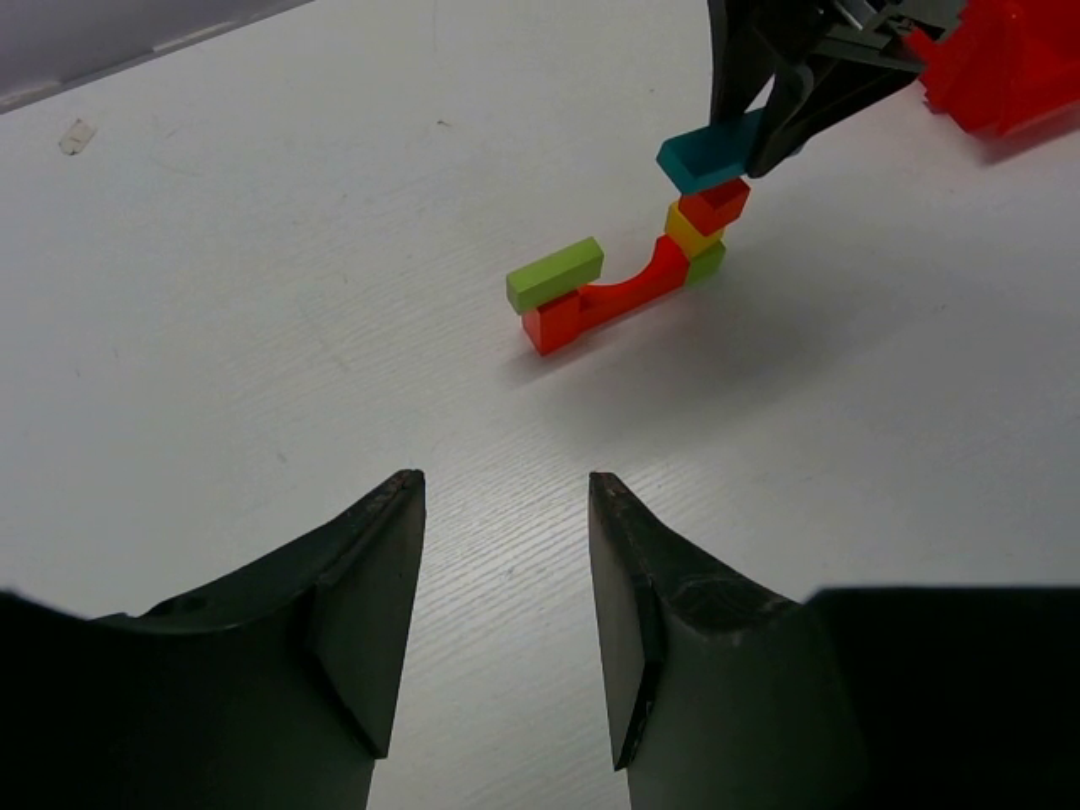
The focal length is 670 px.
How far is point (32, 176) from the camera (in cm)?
46.0
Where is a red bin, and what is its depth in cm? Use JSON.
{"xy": [1013, 76], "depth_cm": 39.9}
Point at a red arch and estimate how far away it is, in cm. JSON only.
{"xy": [616, 302], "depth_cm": 38.8}
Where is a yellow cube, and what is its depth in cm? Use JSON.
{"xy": [684, 225], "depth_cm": 37.5}
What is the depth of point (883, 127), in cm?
45.3
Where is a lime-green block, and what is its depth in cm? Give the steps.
Location: (556, 272)
Edge pixels: (507, 298), (602, 254)
Span in pixels = √((602 − 507)² + (298 − 254)²) = 105 px
Physical span ≈ 5.3 cm
Depth = focal length × physical span / span in pixels = 670 × 5.3 / 105 = 33.8 cm
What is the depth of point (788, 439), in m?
0.370
